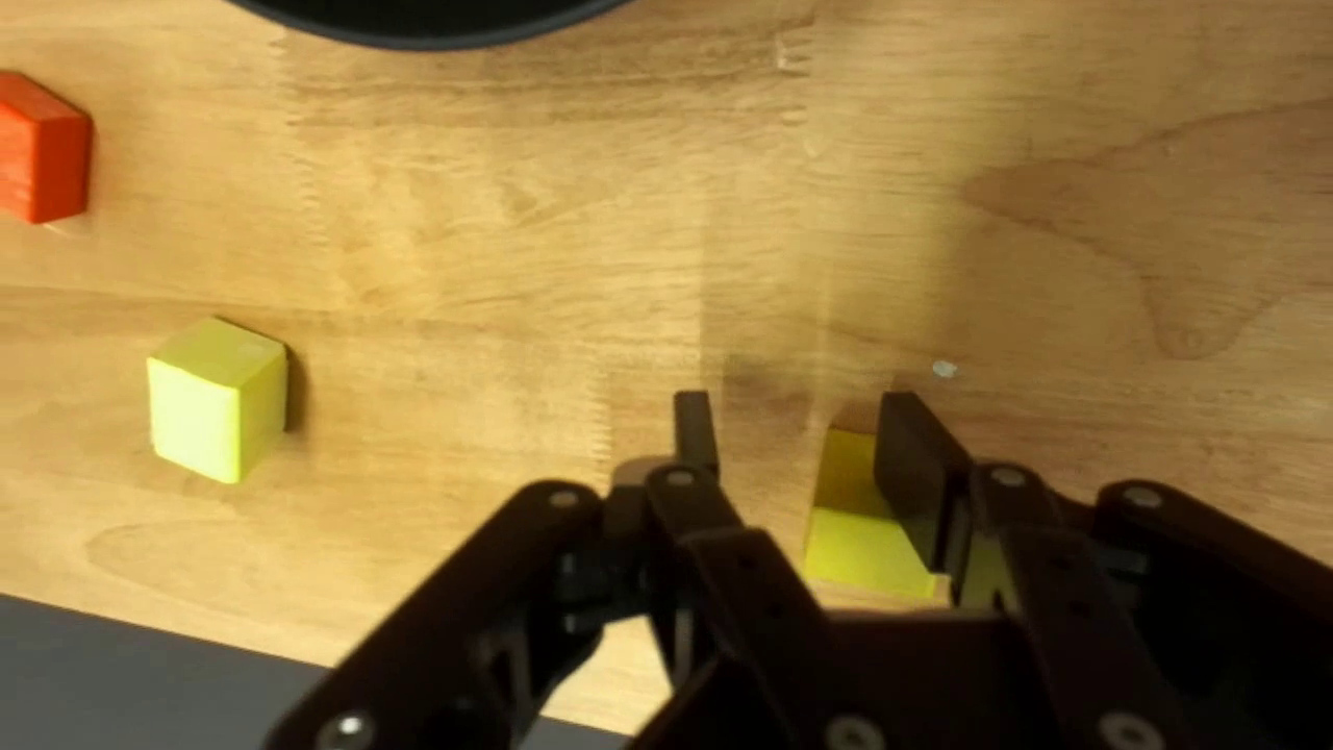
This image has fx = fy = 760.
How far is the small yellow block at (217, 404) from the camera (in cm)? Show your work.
Actual span ≈ 4.8 cm
Edges: (217, 319), (217, 479)
Apparent span = 479 − 319 = 160 px
Distance = focal length × actual span ÷ apparent span = 760 × 4.8 ÷ 160 = 22.8 cm
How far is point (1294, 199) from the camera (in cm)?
14.7
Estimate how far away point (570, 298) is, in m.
0.199
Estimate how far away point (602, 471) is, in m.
0.219
